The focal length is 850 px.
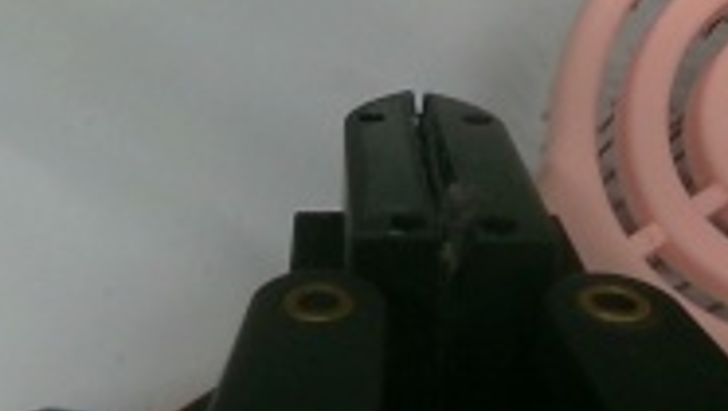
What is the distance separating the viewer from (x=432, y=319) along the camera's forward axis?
0.258 feet

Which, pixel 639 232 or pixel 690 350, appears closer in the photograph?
pixel 690 350

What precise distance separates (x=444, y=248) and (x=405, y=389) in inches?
0.52

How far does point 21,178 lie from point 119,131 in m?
0.018

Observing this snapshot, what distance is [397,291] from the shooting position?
78 mm

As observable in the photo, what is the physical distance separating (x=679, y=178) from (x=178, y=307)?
7.6cm

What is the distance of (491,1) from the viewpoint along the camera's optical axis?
15.5 centimetres

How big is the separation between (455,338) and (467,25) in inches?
3.45

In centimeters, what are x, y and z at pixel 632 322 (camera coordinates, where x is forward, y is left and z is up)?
(7.1, -2.2, -0.9)

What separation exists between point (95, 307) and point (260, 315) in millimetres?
71

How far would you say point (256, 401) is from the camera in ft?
0.202

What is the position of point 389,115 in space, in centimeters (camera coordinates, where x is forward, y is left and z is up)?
(10.4, -0.3, 1.1)

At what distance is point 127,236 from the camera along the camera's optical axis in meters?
0.137

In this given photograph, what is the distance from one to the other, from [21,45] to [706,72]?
0.113m

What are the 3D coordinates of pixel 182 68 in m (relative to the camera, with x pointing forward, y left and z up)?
(0.147, 0.032, 0.024)

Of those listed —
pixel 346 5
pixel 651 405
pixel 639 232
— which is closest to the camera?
pixel 651 405

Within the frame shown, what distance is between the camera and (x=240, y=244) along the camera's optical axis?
0.137m

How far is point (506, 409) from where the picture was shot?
8.0cm

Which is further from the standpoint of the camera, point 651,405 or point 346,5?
point 346,5

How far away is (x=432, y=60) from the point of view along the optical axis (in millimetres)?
150

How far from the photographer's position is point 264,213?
0.139 metres

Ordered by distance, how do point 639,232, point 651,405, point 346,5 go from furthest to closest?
point 346,5 → point 639,232 → point 651,405
